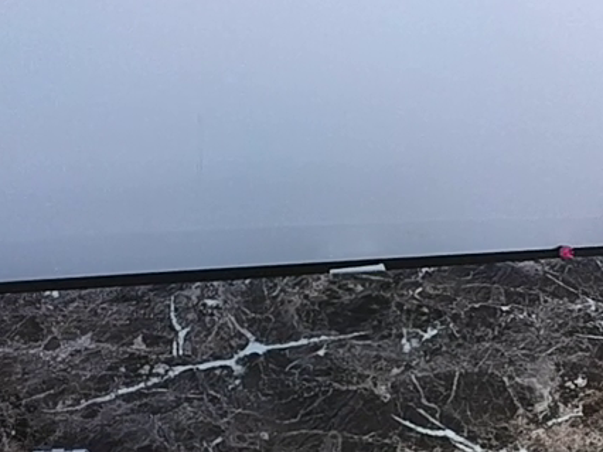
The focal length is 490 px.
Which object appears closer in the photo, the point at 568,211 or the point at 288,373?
the point at 288,373

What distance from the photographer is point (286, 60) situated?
0.382 meters

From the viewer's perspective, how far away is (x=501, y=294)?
48.1 cm

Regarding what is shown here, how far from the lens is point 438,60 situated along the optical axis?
0.395 metres

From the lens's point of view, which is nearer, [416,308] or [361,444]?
[361,444]

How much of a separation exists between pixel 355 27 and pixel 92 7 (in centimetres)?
20.9

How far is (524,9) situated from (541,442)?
1.237 feet

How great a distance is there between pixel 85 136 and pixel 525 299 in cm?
46.4

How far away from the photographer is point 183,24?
35.0cm

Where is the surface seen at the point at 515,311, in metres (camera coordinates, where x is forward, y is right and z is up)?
(0.462, 0.221, -0.086)

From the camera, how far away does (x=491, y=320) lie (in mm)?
450

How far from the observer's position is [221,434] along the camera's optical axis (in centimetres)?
34.7

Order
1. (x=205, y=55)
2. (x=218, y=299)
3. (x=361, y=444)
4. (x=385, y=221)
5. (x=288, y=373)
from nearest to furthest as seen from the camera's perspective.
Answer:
(x=361, y=444), (x=205, y=55), (x=288, y=373), (x=218, y=299), (x=385, y=221)

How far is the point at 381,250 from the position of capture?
0.532m

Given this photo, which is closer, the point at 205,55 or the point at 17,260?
the point at 205,55

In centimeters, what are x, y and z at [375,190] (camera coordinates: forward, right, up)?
(47.8, 7.3, 3.5)

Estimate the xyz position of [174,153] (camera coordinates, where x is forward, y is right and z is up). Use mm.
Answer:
(421, -113, 65)

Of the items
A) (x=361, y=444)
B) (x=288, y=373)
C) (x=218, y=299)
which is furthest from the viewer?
(x=218, y=299)

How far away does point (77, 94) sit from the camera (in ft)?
1.216

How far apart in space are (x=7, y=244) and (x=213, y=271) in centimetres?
22.6

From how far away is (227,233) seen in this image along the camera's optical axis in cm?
48.5

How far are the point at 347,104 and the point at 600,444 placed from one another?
377 millimetres

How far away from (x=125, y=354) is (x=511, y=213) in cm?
43.5
